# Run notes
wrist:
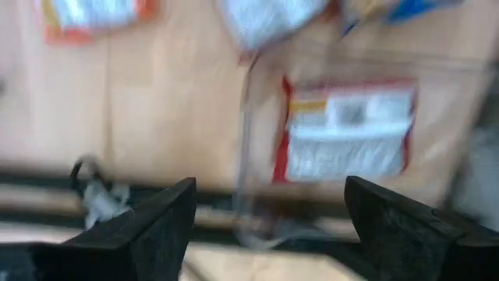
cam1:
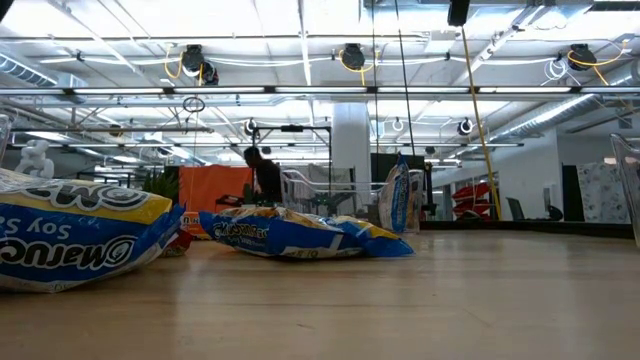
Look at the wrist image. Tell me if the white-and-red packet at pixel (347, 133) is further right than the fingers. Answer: yes
